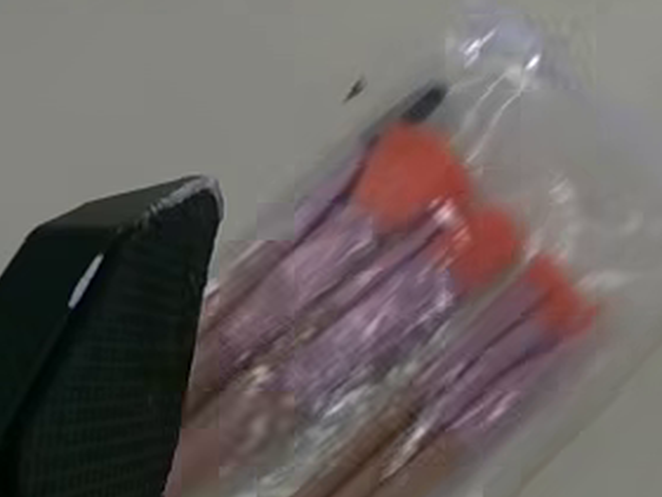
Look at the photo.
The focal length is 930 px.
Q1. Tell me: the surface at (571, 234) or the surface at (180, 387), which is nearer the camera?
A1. surface at (180, 387)

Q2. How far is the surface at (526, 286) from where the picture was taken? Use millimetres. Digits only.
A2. 186

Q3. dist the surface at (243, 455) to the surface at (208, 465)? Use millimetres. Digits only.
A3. 7

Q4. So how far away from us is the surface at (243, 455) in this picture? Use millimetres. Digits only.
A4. 187

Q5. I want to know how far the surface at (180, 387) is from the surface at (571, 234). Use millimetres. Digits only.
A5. 116

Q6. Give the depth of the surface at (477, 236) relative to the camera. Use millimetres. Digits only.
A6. 193

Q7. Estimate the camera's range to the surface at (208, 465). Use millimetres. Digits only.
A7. 189

